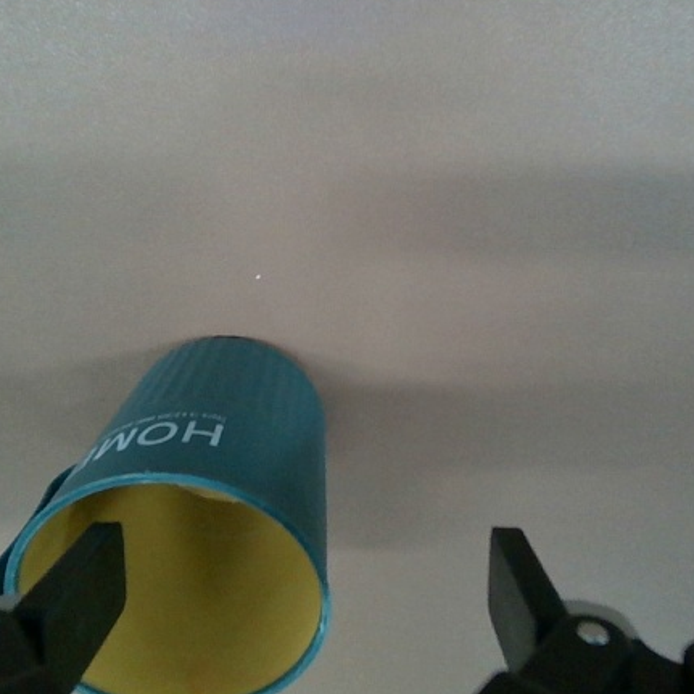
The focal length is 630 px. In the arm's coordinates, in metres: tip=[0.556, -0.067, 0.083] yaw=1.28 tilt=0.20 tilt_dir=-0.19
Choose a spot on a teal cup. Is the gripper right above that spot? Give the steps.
Teal cup: at (208, 464)
Going straight down, the gripper lands at: (312, 540)
Error right in the picture ≈ -0.025 m
Error up in the picture ≈ 0.024 m
Picture right, in the arm's axes = (cos(yaw), sin(yaw)) = (cos(1.28), sin(1.28)) = (0.287, 0.958)
Picture up, in the arm's axes = (-sin(yaw), cos(yaw)) = (-0.958, 0.287)
Move = error right × picture right + error up × picture up = -0.025 × (0.287, 0.958) + 0.024 × (-0.958, 0.287) = (-0.030, -0.017) m
Target = tip + move = (0.556, -0.067) + (-0.030, -0.017) = (0.526, -0.084) m
Distance to move = √((-0.030)² + (-0.017)²) = 0.034 m
Lined up (within 0.02 m)? 0.034 ≥ 0.02, so no
